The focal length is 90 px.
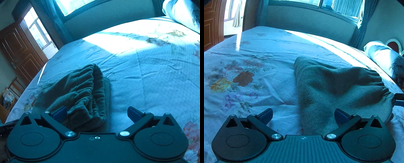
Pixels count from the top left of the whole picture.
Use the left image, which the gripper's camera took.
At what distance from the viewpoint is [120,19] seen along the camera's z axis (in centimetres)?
105.1

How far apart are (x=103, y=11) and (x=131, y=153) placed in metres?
1.466

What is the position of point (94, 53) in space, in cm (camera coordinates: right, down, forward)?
(-2.2, -17.1, 47.7)

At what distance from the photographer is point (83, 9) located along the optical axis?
41.27 inches

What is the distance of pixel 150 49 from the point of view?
0.283m

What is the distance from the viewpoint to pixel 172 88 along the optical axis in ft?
0.517

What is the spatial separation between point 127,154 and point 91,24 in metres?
1.488

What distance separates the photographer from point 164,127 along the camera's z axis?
5.6 cm

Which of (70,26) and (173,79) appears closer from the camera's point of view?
(173,79)

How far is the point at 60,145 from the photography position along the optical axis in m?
0.046

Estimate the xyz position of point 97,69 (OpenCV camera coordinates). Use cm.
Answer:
(0.0, -3.5, 20.3)

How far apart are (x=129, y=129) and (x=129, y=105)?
129mm

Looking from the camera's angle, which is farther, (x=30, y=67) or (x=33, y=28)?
(x=33, y=28)

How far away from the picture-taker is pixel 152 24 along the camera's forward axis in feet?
1.555

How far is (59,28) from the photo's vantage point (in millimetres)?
1216

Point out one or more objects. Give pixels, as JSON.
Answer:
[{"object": "gathered elastic waistband", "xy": [98, 87]}]

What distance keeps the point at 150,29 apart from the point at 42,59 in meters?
2.254

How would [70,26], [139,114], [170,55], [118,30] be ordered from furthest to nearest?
[70,26] > [118,30] > [170,55] > [139,114]
